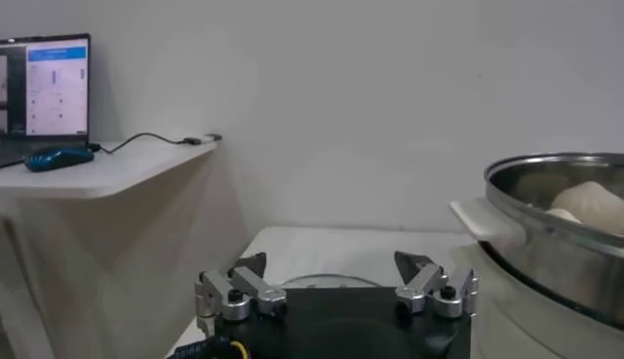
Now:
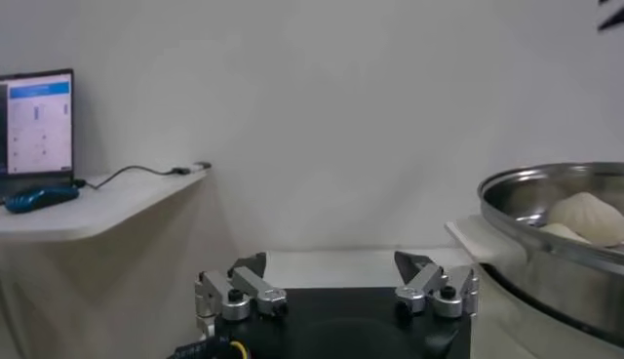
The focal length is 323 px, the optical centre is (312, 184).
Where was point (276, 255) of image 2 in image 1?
[280, 230]
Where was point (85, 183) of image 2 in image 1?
[99, 148]
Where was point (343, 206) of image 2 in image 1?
[350, 185]
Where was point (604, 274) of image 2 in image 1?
[602, 256]
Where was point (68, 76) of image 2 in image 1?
[85, 41]
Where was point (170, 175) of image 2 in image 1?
[181, 144]
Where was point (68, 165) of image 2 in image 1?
[83, 129]
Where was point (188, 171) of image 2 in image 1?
[199, 141]
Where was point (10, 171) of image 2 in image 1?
[28, 132]
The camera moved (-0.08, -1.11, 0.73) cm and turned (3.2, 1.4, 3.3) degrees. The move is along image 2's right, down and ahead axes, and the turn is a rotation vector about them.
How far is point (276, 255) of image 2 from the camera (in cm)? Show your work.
Match in image 1: (280, 230)
Lens distortion: small
Without the rotation = (280, 230) rotated by (-3.2, -1.4, -3.3) degrees = (275, 251)
Shift in y = 251 - 255 = -4 px, too small to triangulate
Depth ≈ 75.3 cm
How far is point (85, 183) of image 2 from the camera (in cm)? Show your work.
Match in image 1: (99, 148)
Lens distortion: small
Without the rotation = (99, 148) rotated by (-3.2, -1.4, -3.3) degrees = (87, 178)
Shift in y = 178 - 183 = -5 px, too small to triangulate
Depth ≈ 65.6 cm
